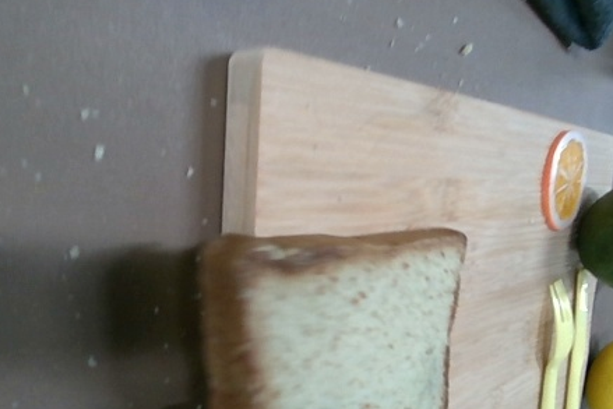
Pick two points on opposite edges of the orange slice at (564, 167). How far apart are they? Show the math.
Real size ≈ 5.6 cm
Edges: (564, 133), (564, 228)
Size in pixels = 228 - 133 = 95 px
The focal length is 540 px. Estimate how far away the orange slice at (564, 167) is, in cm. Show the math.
Depth = focal length · real size / size in pixels = 540 · 5.6 / 95 = 31.8 cm
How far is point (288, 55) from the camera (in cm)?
16.1
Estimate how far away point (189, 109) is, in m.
0.16
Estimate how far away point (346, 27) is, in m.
0.20
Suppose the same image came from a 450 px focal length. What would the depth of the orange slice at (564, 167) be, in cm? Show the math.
Depth = focal length · real size / size in pixels = 450 · 5.6 / 95 = 26.5 cm
